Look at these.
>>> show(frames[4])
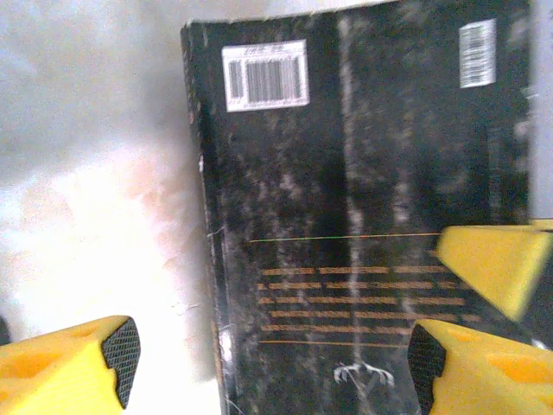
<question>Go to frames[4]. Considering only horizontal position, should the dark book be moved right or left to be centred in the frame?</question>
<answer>left</answer>
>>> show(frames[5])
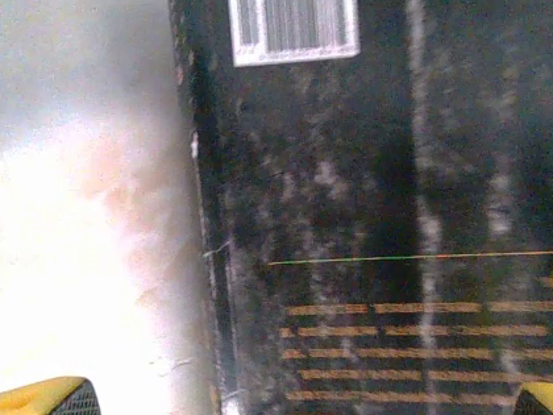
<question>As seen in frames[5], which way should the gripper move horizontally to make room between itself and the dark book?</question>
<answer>left</answer>
